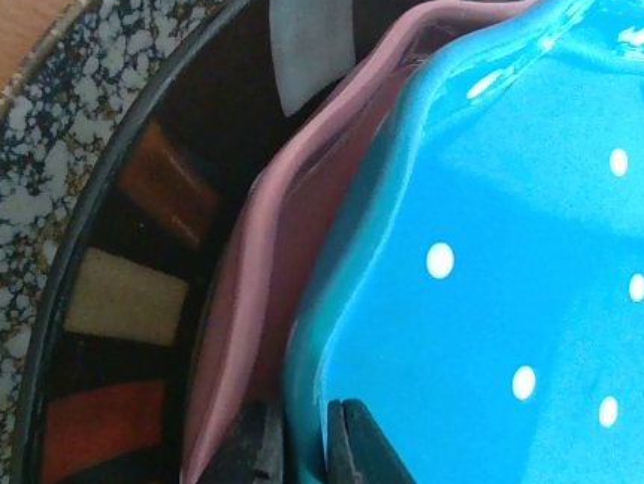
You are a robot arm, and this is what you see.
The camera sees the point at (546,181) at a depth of 14cm.
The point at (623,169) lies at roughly 15cm from the camera.
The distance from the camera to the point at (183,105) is 10cm.
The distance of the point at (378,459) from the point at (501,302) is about 7cm.
